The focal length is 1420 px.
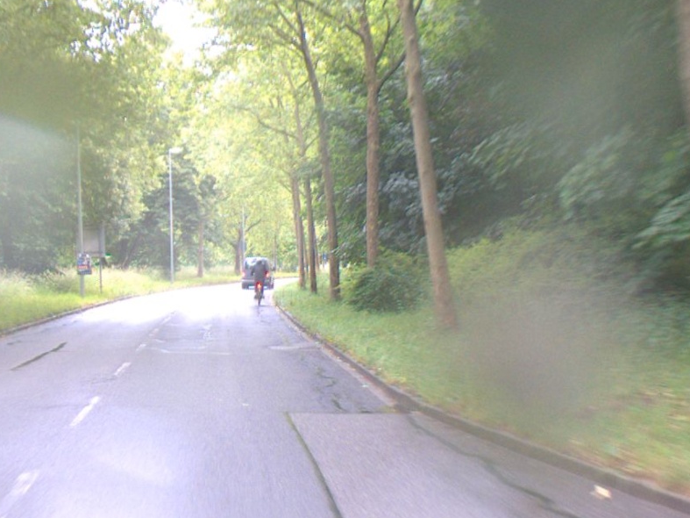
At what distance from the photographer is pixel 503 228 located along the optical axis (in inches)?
1505

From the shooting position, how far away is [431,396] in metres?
15.1

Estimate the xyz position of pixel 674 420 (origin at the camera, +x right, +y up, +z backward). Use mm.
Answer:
(2489, -1171, -10906)

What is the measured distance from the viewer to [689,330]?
17.0 m

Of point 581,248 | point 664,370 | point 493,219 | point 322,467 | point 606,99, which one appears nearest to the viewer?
point 322,467

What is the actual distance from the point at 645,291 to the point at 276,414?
6915 millimetres

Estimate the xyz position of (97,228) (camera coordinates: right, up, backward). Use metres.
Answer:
(-11.43, 1.31, -64.76)

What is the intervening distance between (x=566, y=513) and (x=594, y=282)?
13.0 meters

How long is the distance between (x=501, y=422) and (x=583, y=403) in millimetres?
757

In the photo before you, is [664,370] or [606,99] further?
[606,99]

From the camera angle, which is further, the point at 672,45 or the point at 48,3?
the point at 48,3

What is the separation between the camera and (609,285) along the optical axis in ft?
67.9

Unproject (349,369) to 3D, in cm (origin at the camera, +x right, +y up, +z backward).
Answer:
(6, -161, -2193)

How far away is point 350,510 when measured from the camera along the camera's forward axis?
9.27 metres

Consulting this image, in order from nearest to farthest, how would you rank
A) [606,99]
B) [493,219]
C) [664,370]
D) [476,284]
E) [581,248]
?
[664,370], [606,99], [581,248], [476,284], [493,219]

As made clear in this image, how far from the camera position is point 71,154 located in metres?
63.6

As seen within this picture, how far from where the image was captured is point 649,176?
17.7 meters

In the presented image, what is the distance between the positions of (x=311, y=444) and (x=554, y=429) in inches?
86.8

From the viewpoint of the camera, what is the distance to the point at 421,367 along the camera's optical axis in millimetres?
16793

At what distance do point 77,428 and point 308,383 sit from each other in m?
6.07

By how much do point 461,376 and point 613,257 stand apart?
835 cm

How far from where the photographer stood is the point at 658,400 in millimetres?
12477
